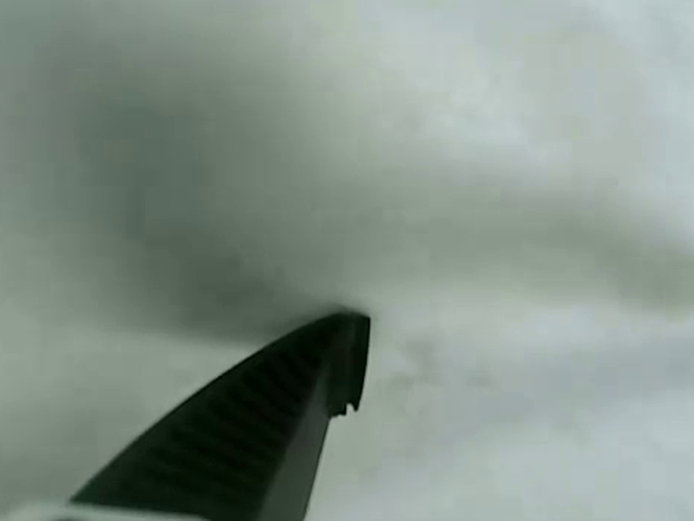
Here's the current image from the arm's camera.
How far away from the viewer does the surface at (378, 230) sit? -> 12.9 cm
How far away from the viewer does the surface at (653, 119) sit? -> 11.2 cm
How far away from the viewer does the surface at (452, 113) sit? -> 11.2 cm
How far away from the viewer does the surface at (167, 360) sit? -> 15.1 cm
How far away from the viewer does the surface at (503, 292) sit? -> 13.9 cm
